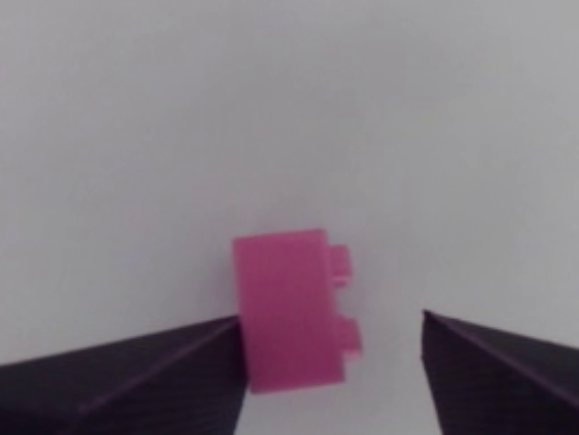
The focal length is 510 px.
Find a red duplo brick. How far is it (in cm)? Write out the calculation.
Location: (292, 312)
Edges: (288, 232), (306, 386)
Span in the image = √((306 − 288)² + (386 − 232)²) = 155 px
Physical span ≈ 3.6 cm
Depth = focal length × physical span ÷ span in the image = 510 × 3.6 ÷ 155 = 11.8 cm
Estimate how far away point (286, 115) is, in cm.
13.6
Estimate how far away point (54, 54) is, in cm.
13.0
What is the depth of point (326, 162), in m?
0.135
